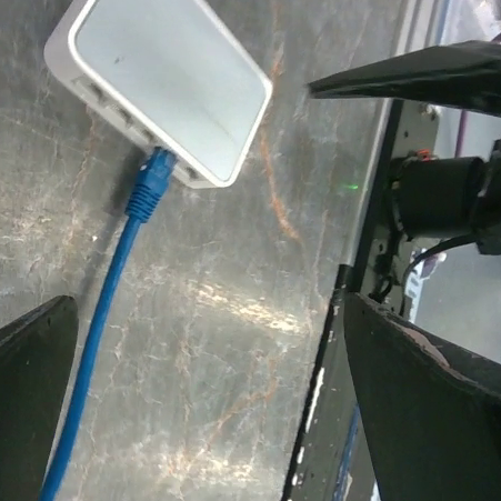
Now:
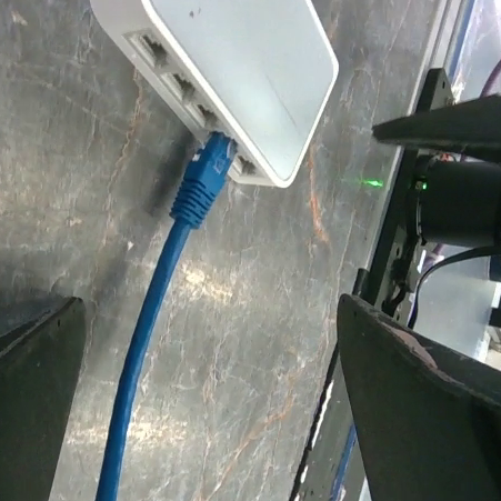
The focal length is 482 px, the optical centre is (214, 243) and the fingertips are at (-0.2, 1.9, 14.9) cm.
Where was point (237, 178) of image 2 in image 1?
[189, 183]
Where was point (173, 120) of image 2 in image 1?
[125, 141]
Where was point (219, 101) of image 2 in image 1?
[150, 122]
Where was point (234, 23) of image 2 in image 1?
[157, 64]
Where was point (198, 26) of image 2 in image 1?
[124, 69]
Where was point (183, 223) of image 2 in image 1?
[134, 218]
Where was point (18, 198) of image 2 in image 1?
out of view
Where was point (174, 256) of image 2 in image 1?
[128, 244]
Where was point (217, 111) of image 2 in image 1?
[149, 130]
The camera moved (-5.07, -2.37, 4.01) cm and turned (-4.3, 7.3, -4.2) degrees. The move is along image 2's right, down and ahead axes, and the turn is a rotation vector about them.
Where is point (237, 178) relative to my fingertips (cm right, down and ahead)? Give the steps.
In image 1: (189, 183)
Lens distortion: small
Without the rotation = (189, 183) rotated by (4.3, -7.3, 4.2) degrees = (132, 141)
Disparity in x = 132 − 237 = -105 px
Pixels from centre = 132 − 214 = -82 px
Depth = (focal length × move right − pixels from centre × move ahead) / disparity = (482 × (-5.07) − (-82) × 4.01) / (-105) = (-2443.74 − (-328.82)) / (-105) = -2114.92 / (-105) = 20.1 cm
Right of the camera = (x − centre x) × depth / focal length = (237 − 214) × 20.1 / 482 = 1.0 cm
Down from the camera = (y − centre y) × depth / focal length = (178 − 243) × 20.1 / 482 = -2.7 cm
Offset = (right, down, depth) − fingertips = (1.0, -2.7, 20.1) − (-0.2, 1.9, 14.9) = (1.2, -4.6, 5.2) cm
Would closing now pinch that exact spot? no
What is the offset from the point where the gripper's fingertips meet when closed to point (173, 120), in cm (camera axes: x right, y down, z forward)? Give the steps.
In image 1: (125, 141)
Lens distortion: small
Without the rotation = (125, 141) rotated by (4.3, -7.3, 4.2) degrees = (67, 90)
Disparity in x = 67 − 173 = -106 px
Pixels from centre = 67 − 214 = -147 px
Depth = (focal length × move right − pixels from centre × move ahead) / disparity = (482 × (-5.07) − (-147) × 4.01) / (-106) = (-2443.74 − (-589.47)) / (-106) = -1854.27 / (-106) = 17.5 cm
Right of the camera = (x − centre x) × depth / focal length = (173 − 214) × 17.5 / 482 = -1.5 cm
Down from the camera = (y − centre y) × depth / focal length = (120 − 243) × 17.5 / 482 = -4.5 cm
Offset = (right, down, depth) − fingertips = (-1.5, -4.5, 17.5) − (-0.2, 1.9, 14.9) = (-1.3, -6.4, 2.6) cm
Would closing now pinch that exact spot? no
